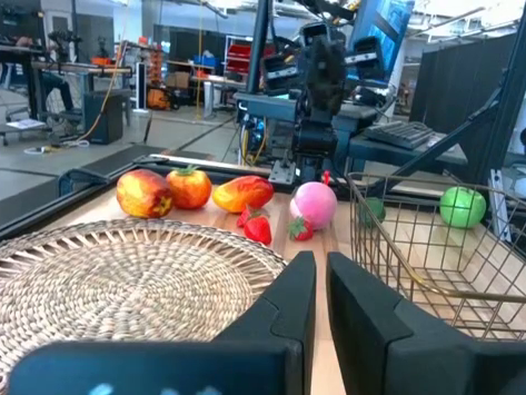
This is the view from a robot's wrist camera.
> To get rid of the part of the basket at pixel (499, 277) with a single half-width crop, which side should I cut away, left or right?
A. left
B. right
B.
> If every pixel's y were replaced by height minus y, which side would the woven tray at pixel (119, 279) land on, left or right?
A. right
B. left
B.
